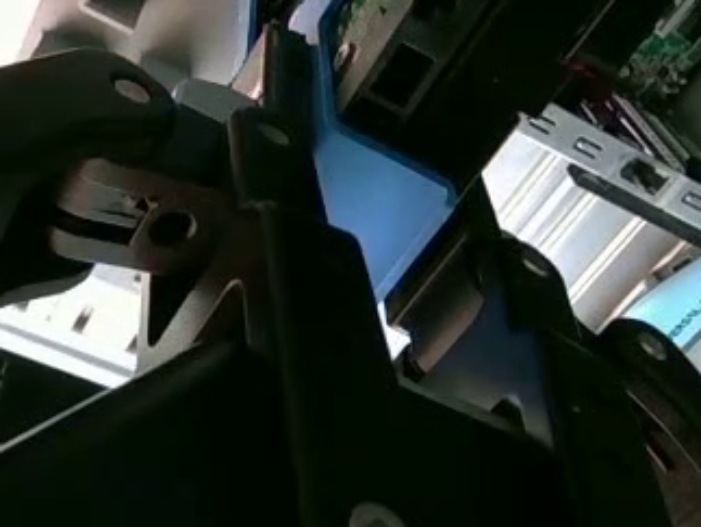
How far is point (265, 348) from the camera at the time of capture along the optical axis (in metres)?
0.08

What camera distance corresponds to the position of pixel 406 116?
0.13 meters

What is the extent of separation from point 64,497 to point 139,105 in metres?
0.06

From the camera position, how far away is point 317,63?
0.464 feet

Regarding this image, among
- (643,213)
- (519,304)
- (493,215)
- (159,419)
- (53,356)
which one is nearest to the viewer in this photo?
(159,419)

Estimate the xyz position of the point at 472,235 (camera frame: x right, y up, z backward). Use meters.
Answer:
(0.019, 0.005, -0.134)

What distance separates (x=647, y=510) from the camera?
0.285 ft

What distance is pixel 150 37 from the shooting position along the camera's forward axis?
1.469 ft

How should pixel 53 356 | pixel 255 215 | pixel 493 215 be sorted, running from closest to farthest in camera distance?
1. pixel 255 215
2. pixel 493 215
3. pixel 53 356

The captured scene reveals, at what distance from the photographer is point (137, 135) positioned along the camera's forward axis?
10.2 centimetres

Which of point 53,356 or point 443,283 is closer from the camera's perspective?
point 443,283

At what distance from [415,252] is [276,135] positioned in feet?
0.12

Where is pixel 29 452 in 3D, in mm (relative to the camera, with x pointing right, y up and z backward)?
(-25, -14, -65)

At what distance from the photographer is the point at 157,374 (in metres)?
0.08

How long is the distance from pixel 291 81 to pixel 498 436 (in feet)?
0.23

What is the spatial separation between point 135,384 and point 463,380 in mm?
56

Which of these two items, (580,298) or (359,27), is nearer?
(359,27)

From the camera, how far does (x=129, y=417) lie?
0.07 m

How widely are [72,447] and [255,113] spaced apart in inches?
2.38

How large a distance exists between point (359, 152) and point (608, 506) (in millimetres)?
63

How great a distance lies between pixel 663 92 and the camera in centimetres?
48.3

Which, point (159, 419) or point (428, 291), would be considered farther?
point (428, 291)

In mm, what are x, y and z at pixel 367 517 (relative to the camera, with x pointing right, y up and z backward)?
(1, -20, -69)
